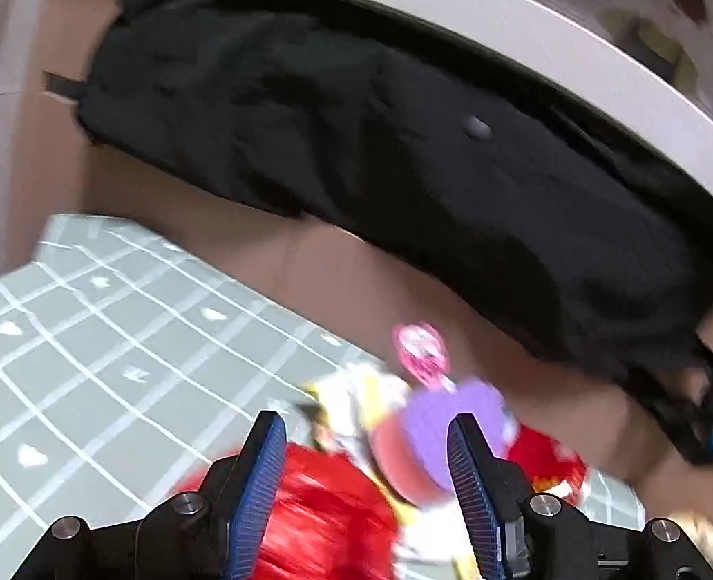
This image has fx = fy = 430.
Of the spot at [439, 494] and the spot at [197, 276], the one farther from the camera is the spot at [197, 276].
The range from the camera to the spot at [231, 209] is 390 mm.
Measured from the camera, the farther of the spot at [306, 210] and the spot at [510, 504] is the spot at [306, 210].
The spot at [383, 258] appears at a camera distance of 365 mm.
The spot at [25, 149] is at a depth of 453 mm.
